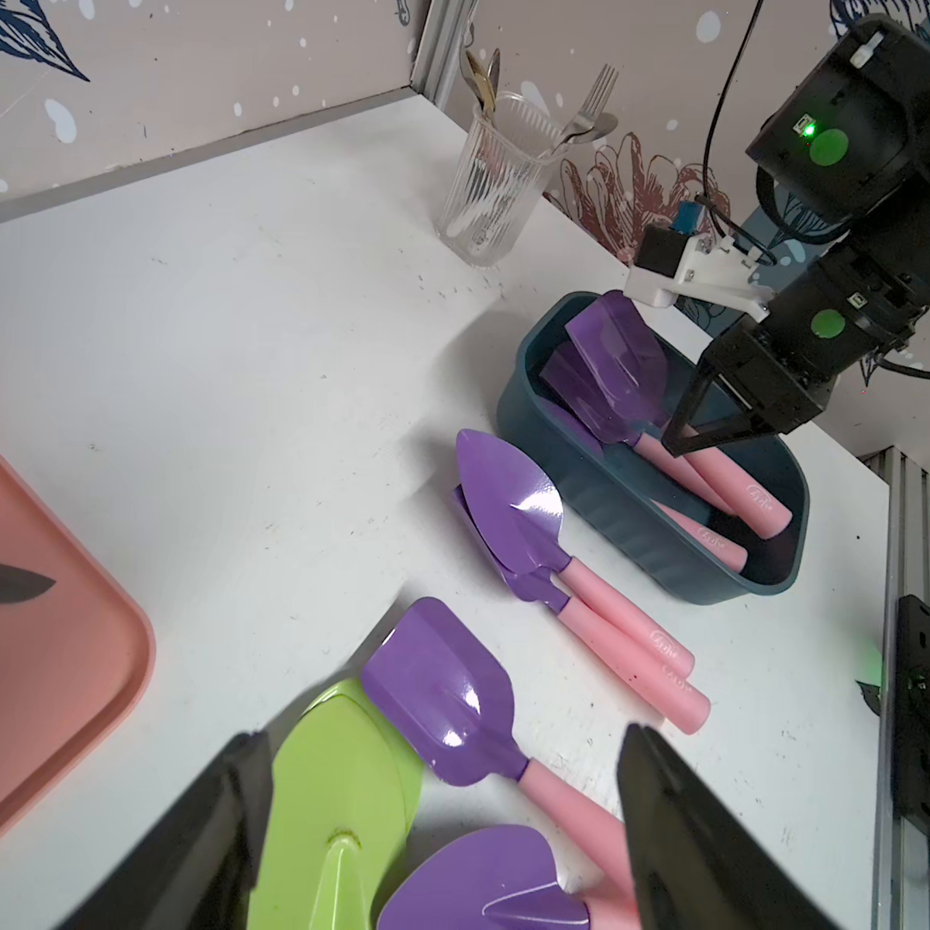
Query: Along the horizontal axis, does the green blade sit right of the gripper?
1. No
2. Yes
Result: 1
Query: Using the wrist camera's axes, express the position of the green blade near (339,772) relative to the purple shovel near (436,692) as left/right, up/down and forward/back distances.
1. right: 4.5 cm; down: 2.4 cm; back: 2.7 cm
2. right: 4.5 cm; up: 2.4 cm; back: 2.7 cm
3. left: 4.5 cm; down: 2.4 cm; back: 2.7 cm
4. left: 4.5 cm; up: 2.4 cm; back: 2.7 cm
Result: 3
